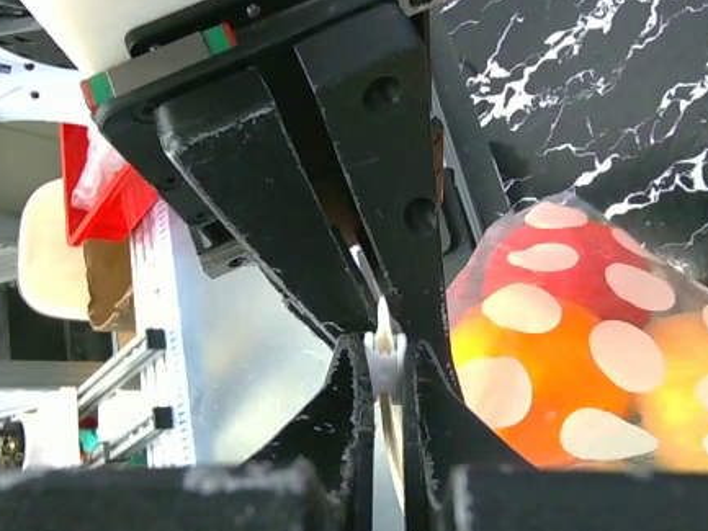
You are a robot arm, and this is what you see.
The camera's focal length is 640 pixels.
- the spot at pixel (x=241, y=188) observed depth (millimetres): 126
- distance camera to the spot at pixel (x=58, y=334) (millimetres): 2753
- real distance the spot at pixel (x=118, y=487) to the spot at pixel (x=58, y=334) (millimetres): 2992
- range to the spot at pixel (x=118, y=487) (millimetres): 35
- the spot at pixel (x=453, y=201) or the spot at pixel (x=185, y=484) nearer camera: spot at pixel (x=185, y=484)
- the spot at pixel (x=594, y=417) z-depth (millimetres): 201
- camera depth of the spot at pixel (x=35, y=330) (millimetres): 2709
